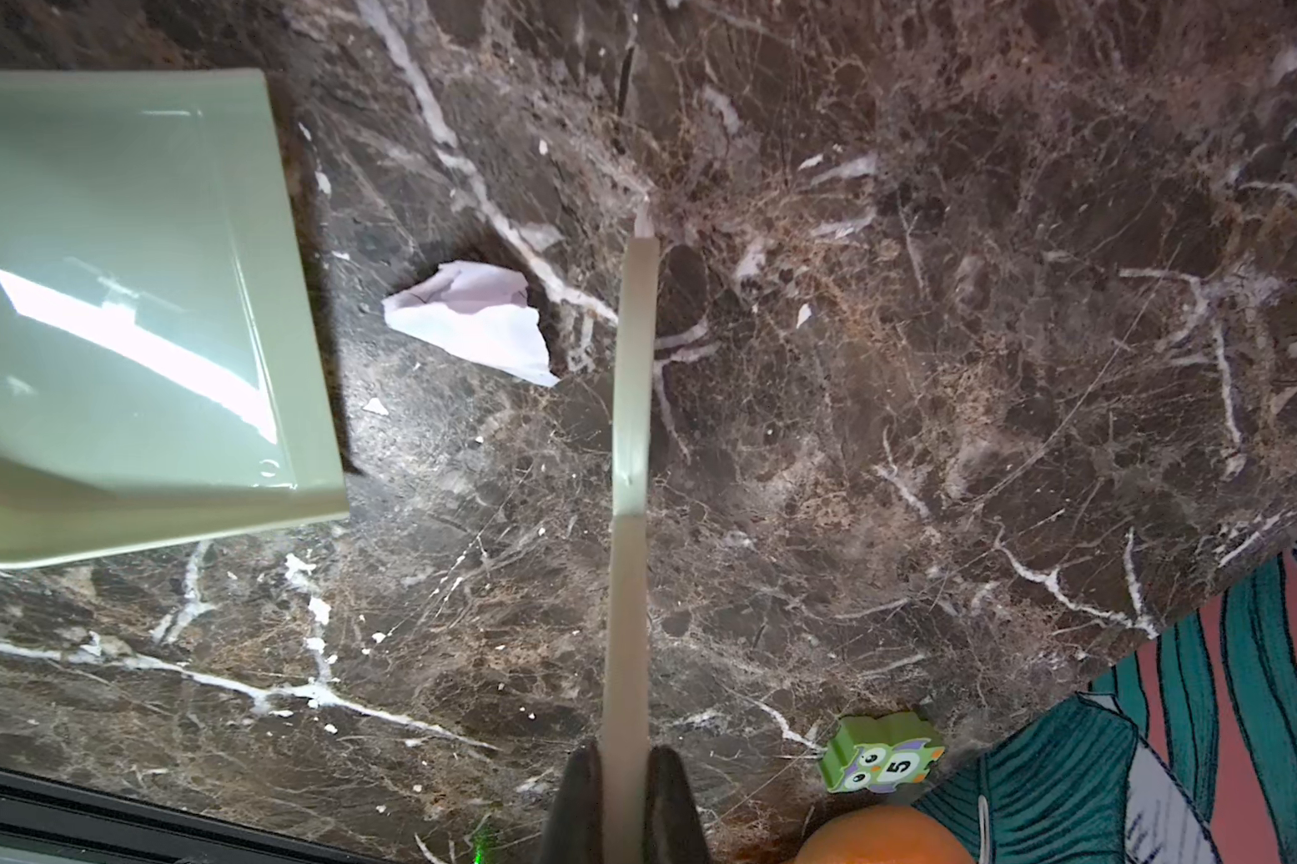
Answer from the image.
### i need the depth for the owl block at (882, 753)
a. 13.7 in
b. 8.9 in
a

